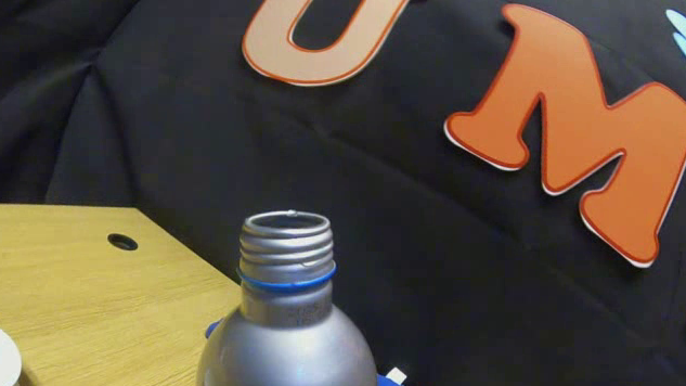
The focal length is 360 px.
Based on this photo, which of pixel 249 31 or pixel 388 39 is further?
pixel 249 31

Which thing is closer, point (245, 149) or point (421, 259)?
point (421, 259)

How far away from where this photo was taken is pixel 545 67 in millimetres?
390

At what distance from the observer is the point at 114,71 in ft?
2.12

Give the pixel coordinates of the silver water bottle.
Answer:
(287, 371)

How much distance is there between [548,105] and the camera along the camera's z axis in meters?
0.39

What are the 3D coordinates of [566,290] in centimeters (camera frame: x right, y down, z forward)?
(30.0, 12.1, 37.7)

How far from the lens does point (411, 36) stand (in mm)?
461

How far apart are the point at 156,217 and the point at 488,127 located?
609 mm

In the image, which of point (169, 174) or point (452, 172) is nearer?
point (452, 172)

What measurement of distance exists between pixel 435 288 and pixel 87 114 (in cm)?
83.7

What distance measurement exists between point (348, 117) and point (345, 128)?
0.02 meters

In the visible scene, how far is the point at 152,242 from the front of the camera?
55.4cm

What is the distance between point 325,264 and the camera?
88mm

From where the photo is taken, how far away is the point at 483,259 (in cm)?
42.0

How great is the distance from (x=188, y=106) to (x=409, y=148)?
41.0cm

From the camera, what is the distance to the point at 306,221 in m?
0.10

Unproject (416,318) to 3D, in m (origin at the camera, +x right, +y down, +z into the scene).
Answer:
(0.107, 0.189, 0.449)
